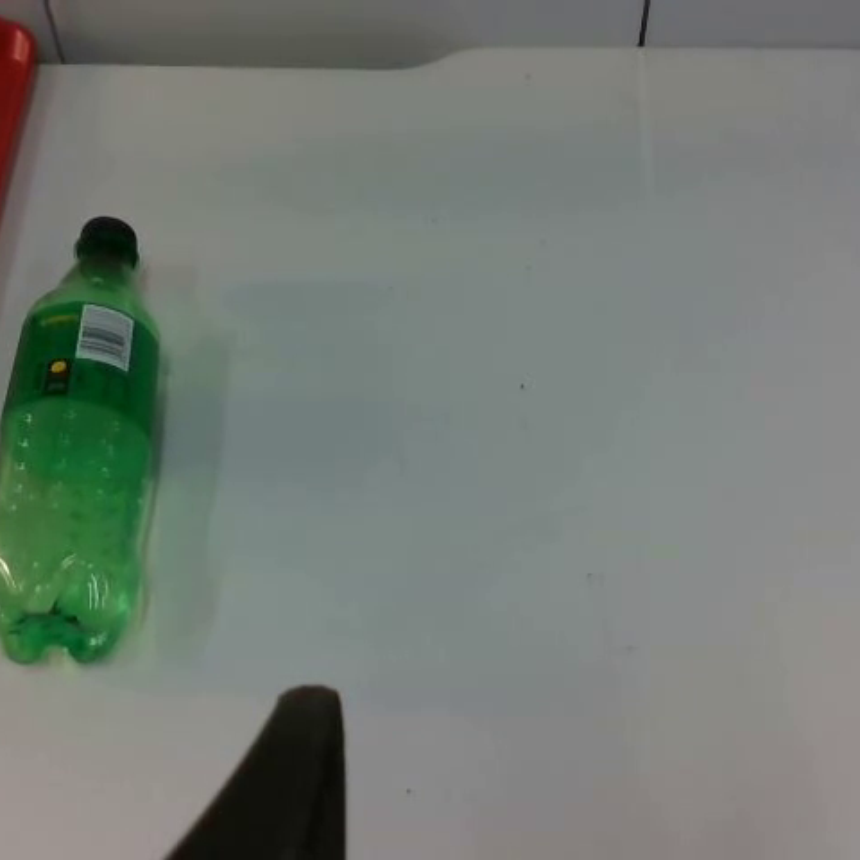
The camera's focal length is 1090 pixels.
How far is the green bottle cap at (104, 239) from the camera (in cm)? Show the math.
Physical span ≈ 2.8 cm
Edge pixels: (80, 236), (137, 243)
Span in pixels = √((137 − 80)² + (243 − 236)²) = 57 px
Distance = focal length × physical span / span in pixels = 1090 × 2.8 / 57 = 53.5 cm
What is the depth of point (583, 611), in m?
0.45
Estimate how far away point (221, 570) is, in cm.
47.1
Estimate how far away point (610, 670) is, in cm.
43.3
